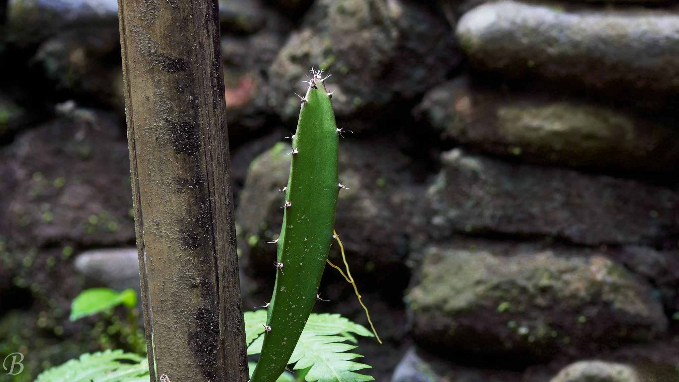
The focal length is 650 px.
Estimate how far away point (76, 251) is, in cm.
84.5
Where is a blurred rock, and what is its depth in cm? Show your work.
Position in the image: (528, 305)
Endpoints: (406, 297), (660, 309)
Span in pixels = √((660 - 406)² + (309 - 297)²) = 254 px
True span ≈ 26.2 cm
Distance = focal length × true span / span in pixels = 650 × 26.2 / 254 = 67.0 cm
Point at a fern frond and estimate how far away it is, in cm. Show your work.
Position in the image: (320, 347)
Endpoints: (245, 325), (370, 366)
Span in pixels = √((370 - 245)² + (366 - 325)²) = 132 px
True span ≈ 8.8 cm
Distance = focal length × true span / span in pixels = 650 × 8.8 / 132 = 43.3 cm
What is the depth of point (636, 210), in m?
0.674
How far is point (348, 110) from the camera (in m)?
0.724
